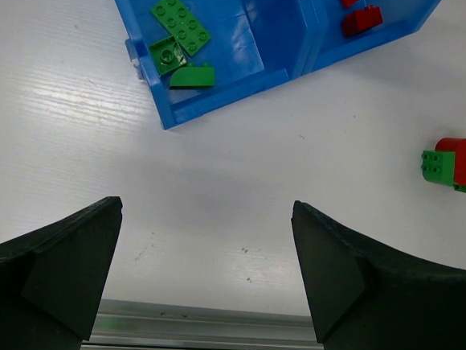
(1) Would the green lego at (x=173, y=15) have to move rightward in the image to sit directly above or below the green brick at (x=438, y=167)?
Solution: yes
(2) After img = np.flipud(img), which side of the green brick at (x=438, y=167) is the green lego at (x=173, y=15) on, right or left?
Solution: left
